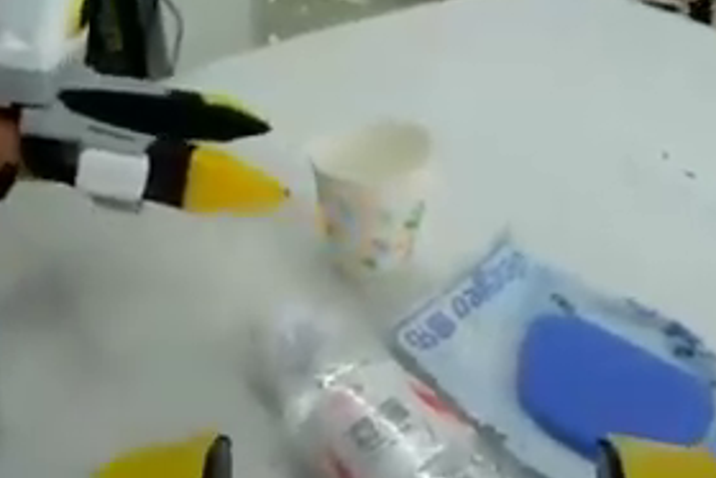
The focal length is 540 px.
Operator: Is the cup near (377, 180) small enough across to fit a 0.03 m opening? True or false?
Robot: false
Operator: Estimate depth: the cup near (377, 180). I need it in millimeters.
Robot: Close to 303 mm.
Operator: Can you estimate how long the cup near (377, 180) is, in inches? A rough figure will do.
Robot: Estimated 3 in.
